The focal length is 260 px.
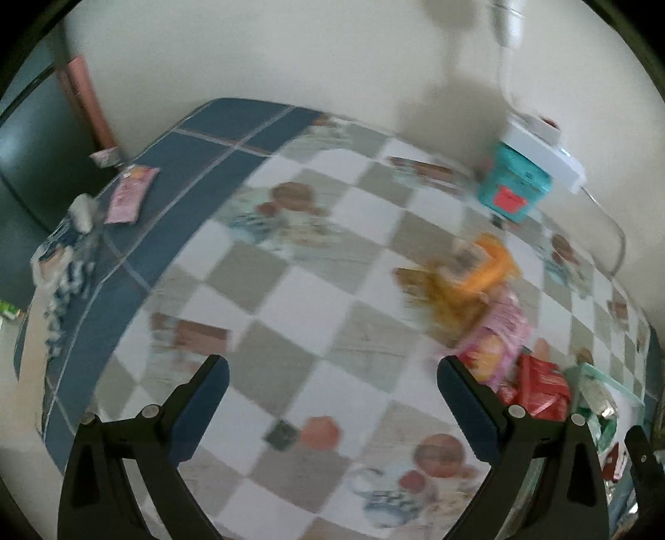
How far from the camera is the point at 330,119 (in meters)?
0.339

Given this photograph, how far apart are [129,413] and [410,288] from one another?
301 millimetres

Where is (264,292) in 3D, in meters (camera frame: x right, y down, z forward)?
(-0.060, 0.006, 0.223)

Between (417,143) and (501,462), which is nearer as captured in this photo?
(501,462)

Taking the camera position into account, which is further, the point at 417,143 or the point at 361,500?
the point at 417,143

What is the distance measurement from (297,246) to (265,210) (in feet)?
0.200

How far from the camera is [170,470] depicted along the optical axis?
0.041m

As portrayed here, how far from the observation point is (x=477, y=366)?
0.170 metres

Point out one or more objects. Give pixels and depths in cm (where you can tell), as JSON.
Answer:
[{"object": "teal box", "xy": [513, 187], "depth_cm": 23.1}, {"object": "orange packet", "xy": [486, 270], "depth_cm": 19.7}, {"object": "pink sachet", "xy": [129, 193], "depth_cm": 24.0}, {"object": "pink packet", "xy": [503, 332], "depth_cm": 17.5}, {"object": "red packet", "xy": [540, 386]}]

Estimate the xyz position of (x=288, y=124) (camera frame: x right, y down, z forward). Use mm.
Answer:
(-67, -251, 338)

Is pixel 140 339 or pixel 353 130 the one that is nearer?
pixel 140 339

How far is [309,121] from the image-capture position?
341 millimetres

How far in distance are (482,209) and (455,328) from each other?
7.19 inches

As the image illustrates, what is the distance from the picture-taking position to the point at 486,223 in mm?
271

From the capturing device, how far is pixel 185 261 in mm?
234

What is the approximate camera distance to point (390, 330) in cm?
21.3

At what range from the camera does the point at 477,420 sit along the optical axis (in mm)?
69

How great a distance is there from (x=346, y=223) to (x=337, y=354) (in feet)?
0.433
